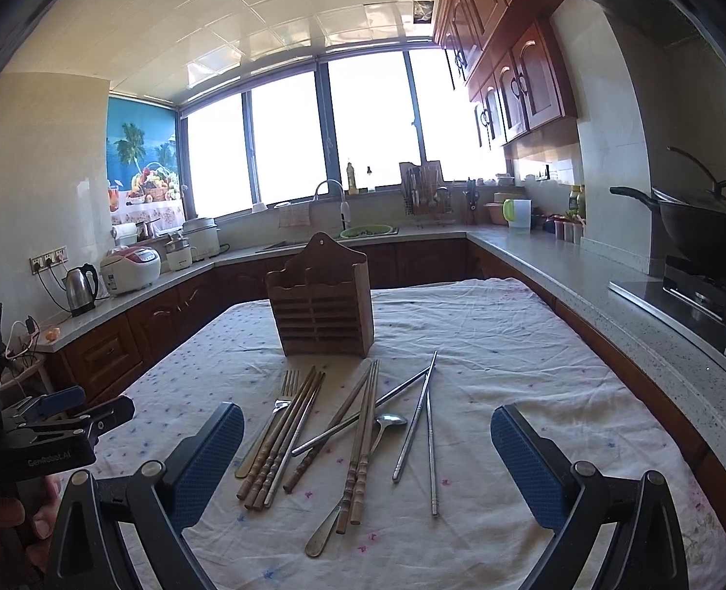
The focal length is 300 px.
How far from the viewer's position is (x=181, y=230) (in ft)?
6.214

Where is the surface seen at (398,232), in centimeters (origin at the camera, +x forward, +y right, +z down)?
(162.8, 19.5, -34.8)

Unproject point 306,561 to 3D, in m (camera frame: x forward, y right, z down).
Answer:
(0.147, -0.041, 0.188)

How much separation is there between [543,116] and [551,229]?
0.587m

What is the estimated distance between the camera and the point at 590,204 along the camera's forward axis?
737 mm

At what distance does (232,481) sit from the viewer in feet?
0.735

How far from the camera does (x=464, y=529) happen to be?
0.519ft

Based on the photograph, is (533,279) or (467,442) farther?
(533,279)

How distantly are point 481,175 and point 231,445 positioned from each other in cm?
224.9

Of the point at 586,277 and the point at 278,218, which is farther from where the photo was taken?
the point at 278,218

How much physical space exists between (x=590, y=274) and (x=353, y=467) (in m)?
0.637

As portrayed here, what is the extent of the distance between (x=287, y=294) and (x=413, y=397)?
9.45 inches

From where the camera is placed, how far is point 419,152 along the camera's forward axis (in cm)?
199.7

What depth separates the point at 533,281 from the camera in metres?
0.645

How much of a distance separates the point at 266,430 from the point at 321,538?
0.156 m

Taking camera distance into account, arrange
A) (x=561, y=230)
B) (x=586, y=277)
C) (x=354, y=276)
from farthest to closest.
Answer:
1. (x=561, y=230)
2. (x=586, y=277)
3. (x=354, y=276)

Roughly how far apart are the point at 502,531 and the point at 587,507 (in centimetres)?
16.7

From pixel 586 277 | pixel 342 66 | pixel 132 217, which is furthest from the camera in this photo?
pixel 342 66

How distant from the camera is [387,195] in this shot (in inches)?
75.95

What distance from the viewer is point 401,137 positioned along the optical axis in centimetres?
198.5

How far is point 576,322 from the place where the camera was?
0.436 metres

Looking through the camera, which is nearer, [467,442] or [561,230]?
[467,442]

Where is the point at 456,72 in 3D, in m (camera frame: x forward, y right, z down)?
(1.504, 0.603, -1.489)
